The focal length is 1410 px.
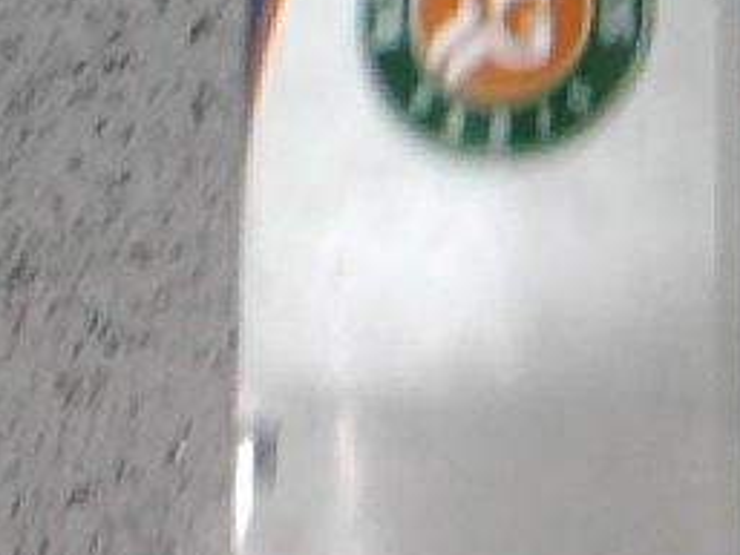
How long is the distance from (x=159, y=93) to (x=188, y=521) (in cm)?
7.3

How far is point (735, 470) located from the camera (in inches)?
5.67

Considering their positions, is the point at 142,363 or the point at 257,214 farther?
the point at 142,363

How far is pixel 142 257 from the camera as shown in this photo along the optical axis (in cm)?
24.3

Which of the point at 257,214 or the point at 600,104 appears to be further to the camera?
the point at 257,214

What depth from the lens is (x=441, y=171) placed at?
0.143 m

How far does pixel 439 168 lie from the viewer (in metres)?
0.143

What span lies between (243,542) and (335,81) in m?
0.054

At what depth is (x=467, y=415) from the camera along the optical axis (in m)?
0.143

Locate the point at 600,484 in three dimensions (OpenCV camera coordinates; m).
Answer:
(0.023, 0.021, 0.141)

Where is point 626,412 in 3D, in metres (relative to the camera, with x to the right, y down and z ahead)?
(0.026, 0.013, 0.141)

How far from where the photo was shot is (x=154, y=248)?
24.2 centimetres

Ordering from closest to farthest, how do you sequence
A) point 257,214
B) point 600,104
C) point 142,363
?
1. point 600,104
2. point 257,214
3. point 142,363

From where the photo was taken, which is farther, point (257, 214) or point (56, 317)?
point (56, 317)

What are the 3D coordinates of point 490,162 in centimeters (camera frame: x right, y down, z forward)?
(1.2, -1.2, 14.1)

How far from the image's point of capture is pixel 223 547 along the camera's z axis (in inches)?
9.32

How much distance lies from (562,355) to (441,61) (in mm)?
32

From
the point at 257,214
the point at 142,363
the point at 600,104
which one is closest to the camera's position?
the point at 600,104

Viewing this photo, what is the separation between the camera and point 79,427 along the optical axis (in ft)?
0.811

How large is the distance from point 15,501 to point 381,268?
0.130 meters

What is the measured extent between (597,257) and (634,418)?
16mm

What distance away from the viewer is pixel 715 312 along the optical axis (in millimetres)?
143
